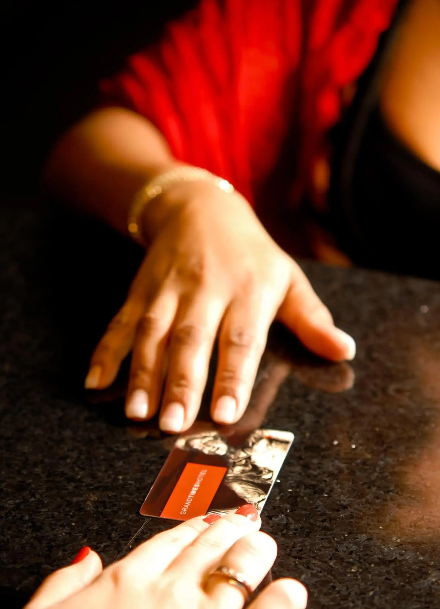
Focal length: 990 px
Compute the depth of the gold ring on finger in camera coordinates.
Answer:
~40.5 centimeters
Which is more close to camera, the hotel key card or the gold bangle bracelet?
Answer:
the hotel key card
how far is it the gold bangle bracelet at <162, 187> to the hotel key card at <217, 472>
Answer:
~21.9 centimeters
